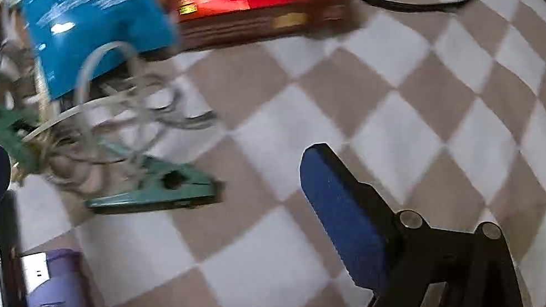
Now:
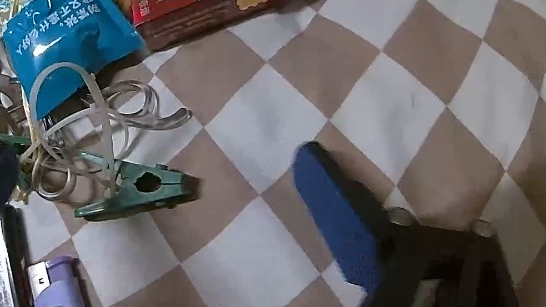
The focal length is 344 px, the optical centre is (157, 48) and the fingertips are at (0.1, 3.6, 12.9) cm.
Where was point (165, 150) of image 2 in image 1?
[188, 149]
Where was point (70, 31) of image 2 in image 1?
[102, 13]
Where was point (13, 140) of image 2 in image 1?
[16, 116]
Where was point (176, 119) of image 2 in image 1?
[202, 121]
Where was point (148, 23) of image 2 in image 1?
[186, 21]
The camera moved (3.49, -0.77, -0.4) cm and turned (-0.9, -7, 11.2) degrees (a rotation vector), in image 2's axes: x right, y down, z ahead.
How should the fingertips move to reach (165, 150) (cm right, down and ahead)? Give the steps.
In image 1: (188, 149)
Lens distortion: small
With the camera's turn undone = (188, 149) rotated by (0.9, 7, -11.2) degrees = (250, 133)
Parallax in x = 250 - 165 = 85 px
Pixels from centre = 250 - 157 = 93 px
Depth = (focal length * move right - pixels from centre * move ahead) / parallax = (344 * 3.49 - 93 * (-0.4)) / 85 = (1200.56 - (-37.2)) / 85 = 1237.76 / 85 = 14.6 cm
Right of the camera ≈ 0.3 cm
Down from the camera ≈ 4.5 cm
From the fingertips = (right, down, depth) - fingertips = (0.3, 4.5, 14.6) - (0.1, 3.6, 12.9) = (0.2, 0.9, 1.7) cm
Between the fingers? maybe
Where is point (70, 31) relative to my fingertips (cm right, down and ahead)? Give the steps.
In image 1: (102, 13)
Lens distortion: small
With the camera's turn undone = (102, 13) rotated by (0.9, 7, -11.2) degrees = (138, 15)
Parallax in x = 138 - 70 = 68 px
Pixels from centre = 138 - 157 = -19 px
Depth = (focal length * move right - pixels from centre * move ahead) / parallax = (344 * 3.49 - (-19) * (-0.4)) / 68 = (1200.56 - 7.6) / 68 = 1192.96 / 68 = 17.5 cm
Right of the camera = (x - centre x) * depth / focal length = (70 - 157) * 17.5 / 344 = -4.4 cm
Down from the camera = (y - centre y) * depth / focal length = (31 - 48) * 17.5 / 344 = -0.9 cm
From the fingertips = (right, down, depth) - fingertips = (-4.4, -0.9, 17.5) - (0.1, 3.6, 12.9) = (-4.5, -4.5, 4.6) cm
Between the fingers? no
